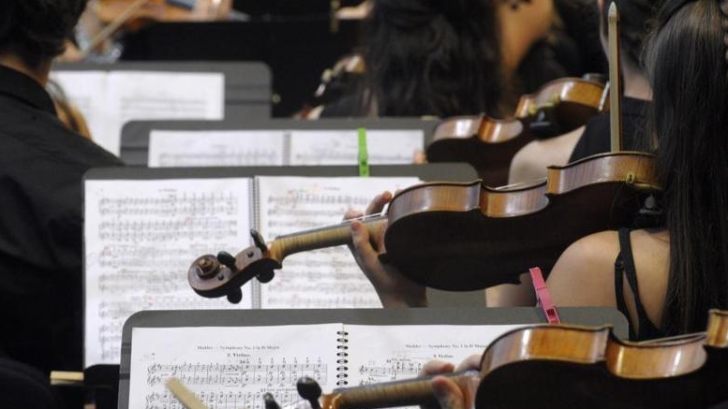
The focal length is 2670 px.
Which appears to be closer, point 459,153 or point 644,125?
point 644,125

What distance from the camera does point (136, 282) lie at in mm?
4667

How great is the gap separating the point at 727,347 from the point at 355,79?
4700 mm

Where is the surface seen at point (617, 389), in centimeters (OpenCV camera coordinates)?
(27, 20, 286)

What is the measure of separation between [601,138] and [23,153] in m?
1.06

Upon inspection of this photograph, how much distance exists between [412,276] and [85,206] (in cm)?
76

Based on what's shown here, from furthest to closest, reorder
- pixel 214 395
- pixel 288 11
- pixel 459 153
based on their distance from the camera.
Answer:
pixel 288 11, pixel 459 153, pixel 214 395

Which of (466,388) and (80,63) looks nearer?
(466,388)

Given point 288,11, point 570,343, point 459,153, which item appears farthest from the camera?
point 288,11

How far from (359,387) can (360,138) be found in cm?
256

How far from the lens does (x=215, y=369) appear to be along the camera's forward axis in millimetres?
3480

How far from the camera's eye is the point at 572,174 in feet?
12.8

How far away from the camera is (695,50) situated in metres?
3.53

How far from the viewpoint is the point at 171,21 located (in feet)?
29.2

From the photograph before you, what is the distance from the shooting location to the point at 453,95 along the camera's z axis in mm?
6858

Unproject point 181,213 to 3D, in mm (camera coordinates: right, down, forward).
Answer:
(-324, 17, 4736)

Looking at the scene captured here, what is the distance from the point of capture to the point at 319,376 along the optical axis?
11.4 ft

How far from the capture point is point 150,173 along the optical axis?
474 cm

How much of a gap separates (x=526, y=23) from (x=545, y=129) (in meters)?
2.45

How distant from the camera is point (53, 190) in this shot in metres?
4.78

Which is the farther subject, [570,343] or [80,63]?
[80,63]

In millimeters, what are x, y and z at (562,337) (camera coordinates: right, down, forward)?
(213, 143, 2864)

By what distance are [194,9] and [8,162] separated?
5.67 m
